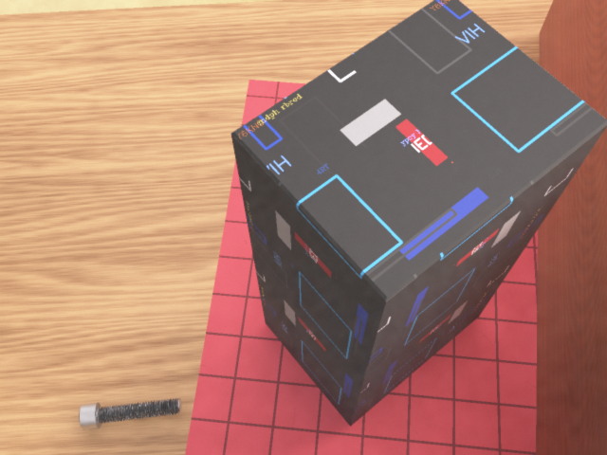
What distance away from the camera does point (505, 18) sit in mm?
444

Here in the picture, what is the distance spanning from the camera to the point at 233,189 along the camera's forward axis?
0.388 m

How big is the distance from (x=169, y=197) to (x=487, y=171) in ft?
0.767

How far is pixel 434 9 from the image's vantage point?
21.8 centimetres

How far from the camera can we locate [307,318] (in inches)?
10.28

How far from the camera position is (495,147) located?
0.194 meters

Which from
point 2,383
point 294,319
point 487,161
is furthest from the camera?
point 2,383

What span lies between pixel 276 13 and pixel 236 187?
0.133 meters

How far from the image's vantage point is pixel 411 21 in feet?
0.706

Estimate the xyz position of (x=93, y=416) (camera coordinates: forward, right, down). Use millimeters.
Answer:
(320, -99, 89)

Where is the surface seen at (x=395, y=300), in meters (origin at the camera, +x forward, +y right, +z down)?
(0.181, 0.024, 0.020)

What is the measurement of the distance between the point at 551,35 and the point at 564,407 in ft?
0.739

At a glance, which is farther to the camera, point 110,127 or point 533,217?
point 110,127

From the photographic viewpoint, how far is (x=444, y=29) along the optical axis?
214mm

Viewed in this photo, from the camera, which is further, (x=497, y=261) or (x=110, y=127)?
(x=110, y=127)

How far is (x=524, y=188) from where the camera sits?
0.188m

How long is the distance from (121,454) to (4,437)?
0.058 meters
